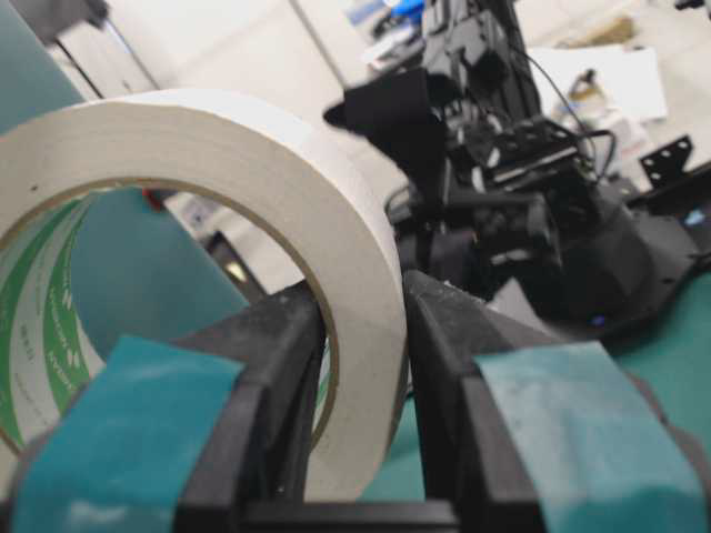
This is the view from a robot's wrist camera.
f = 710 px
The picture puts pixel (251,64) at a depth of 519.0 centimetres.
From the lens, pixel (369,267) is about 13.1 centimetres away.
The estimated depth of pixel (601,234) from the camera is 63.5 centimetres.
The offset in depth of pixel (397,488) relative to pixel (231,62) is -455.7 centimetres.
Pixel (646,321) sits 63.2 centimetres from the camera.
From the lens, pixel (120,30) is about 530.1 centimetres away.
